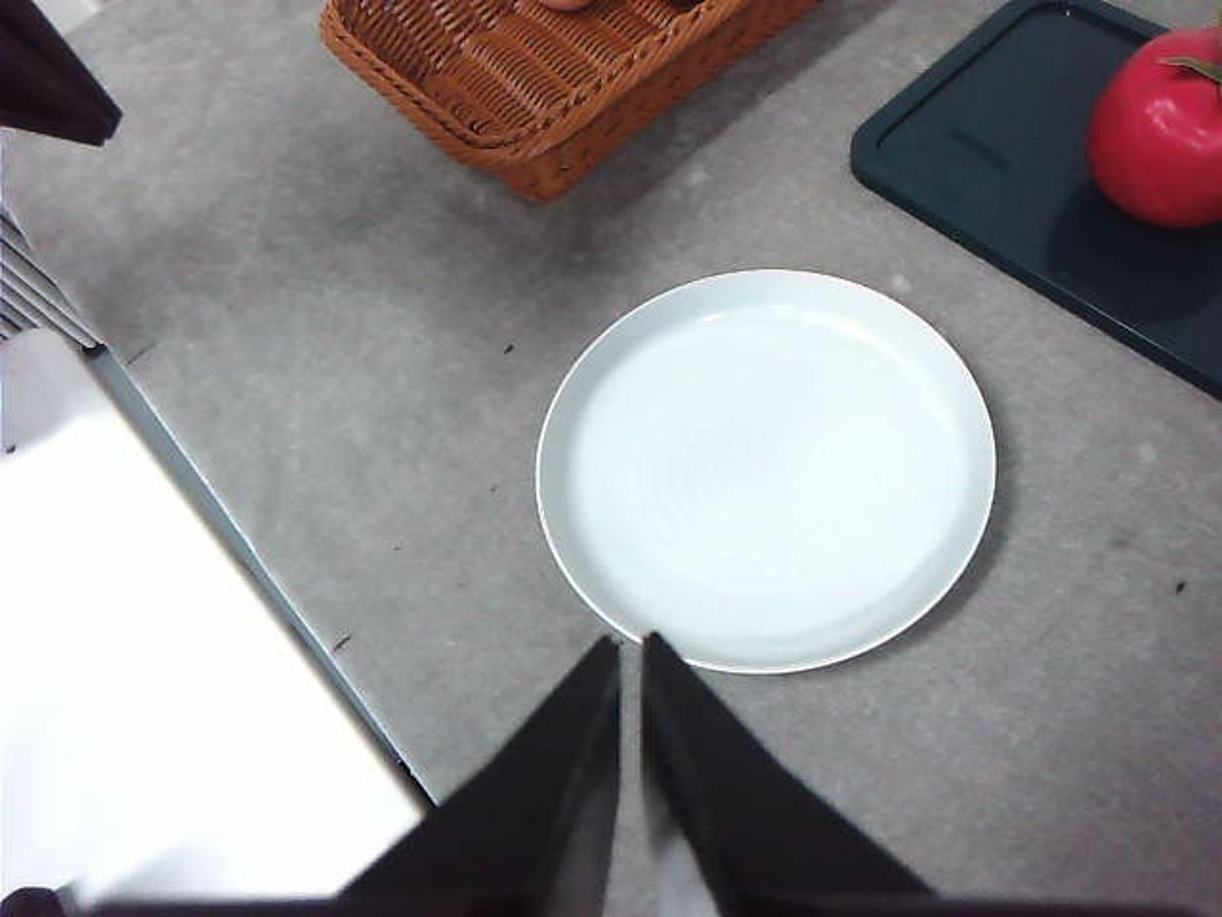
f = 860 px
Moving the tomato at (1159, 130) over to the plate at (764, 469) requires a horizontal shift in the frame to the left.
In order to be centred horizontally, the tray at (991, 163) would have to be shifted to the left.
The tomato at (1159, 130) is the target; the vertical direction the plate at (764, 469) needs to travel in the image is up.
In this shot, the vertical image direction of the plate at (764, 469) with respect to the tray at (991, 163) is down.
